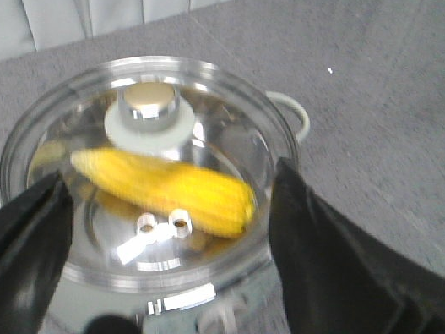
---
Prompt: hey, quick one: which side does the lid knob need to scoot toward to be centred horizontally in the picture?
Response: right

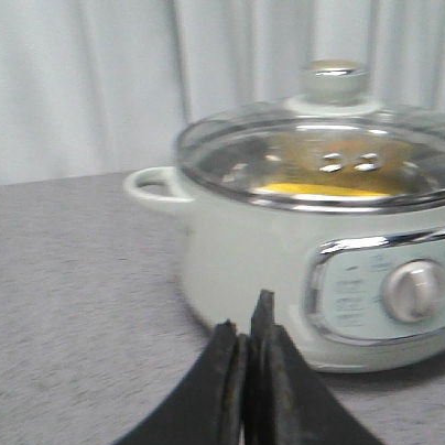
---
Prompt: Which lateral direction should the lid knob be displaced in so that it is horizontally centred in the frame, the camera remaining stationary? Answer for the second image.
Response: left

